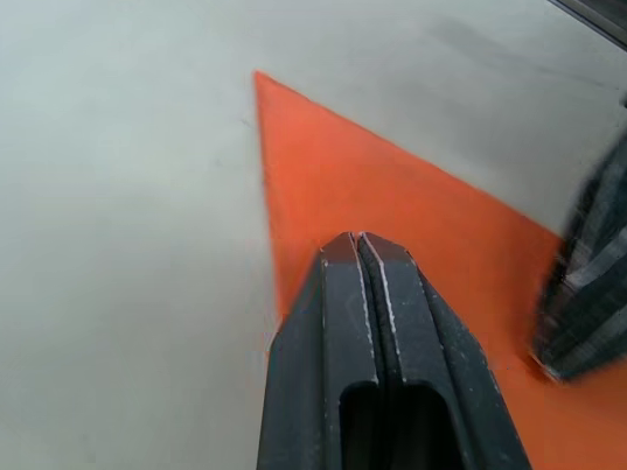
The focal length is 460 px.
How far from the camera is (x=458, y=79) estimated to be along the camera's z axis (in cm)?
13.3

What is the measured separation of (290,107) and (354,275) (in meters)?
0.069

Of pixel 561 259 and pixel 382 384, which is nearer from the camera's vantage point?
pixel 382 384

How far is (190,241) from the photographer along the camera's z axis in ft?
0.357

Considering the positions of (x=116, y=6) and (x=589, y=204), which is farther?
(x=116, y=6)

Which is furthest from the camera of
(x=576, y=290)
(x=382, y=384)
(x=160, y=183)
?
(x=160, y=183)

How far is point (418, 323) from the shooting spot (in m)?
0.066

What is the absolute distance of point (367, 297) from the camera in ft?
0.230

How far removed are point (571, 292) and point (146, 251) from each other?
0.297ft

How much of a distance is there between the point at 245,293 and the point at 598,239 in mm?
70

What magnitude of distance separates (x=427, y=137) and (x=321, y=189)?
0.037 m

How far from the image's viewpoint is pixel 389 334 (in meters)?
0.065

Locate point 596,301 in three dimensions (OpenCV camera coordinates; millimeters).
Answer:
(52, 12, 83)

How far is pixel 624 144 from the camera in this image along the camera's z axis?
0.300 ft

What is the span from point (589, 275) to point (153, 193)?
0.322ft

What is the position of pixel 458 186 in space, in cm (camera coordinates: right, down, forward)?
(3.6, -1.2, 11.2)

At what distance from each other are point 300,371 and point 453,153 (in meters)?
0.083

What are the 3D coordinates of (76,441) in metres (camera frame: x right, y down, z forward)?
(-0.045, 0.039, 0.087)

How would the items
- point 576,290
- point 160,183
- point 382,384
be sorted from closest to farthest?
point 382,384 → point 576,290 → point 160,183

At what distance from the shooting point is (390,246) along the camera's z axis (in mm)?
84

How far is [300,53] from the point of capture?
13.9cm

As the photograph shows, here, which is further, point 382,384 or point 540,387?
point 540,387

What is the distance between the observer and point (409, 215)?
108 mm
